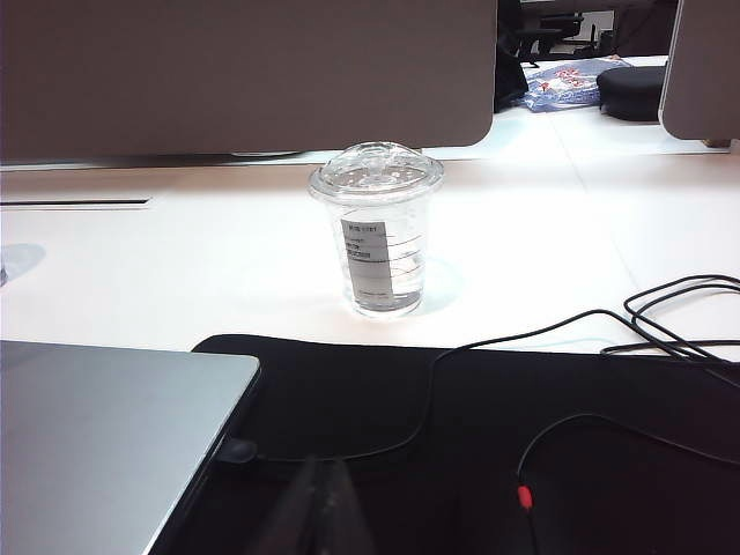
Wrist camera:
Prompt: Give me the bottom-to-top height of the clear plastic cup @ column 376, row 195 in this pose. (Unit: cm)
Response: 11.5

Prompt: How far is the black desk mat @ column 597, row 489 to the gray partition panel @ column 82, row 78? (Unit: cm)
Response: 74.9

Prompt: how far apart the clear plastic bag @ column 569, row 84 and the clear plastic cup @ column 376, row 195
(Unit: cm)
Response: 72.8

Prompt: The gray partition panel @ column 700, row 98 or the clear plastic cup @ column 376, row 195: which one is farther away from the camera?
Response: gray partition panel

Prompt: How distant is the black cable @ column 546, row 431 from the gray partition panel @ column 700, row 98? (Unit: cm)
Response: 52.6

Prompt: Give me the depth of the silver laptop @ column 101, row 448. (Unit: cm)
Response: 27.4

